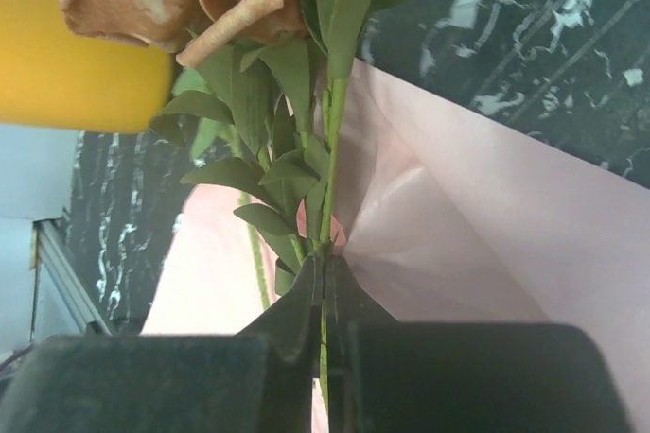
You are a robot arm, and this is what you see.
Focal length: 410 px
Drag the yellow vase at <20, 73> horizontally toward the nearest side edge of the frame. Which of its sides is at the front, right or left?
Left
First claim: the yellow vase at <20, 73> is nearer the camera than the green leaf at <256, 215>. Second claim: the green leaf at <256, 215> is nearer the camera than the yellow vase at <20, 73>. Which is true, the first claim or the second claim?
The second claim
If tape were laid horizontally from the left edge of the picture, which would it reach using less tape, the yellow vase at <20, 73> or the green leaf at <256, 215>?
The yellow vase
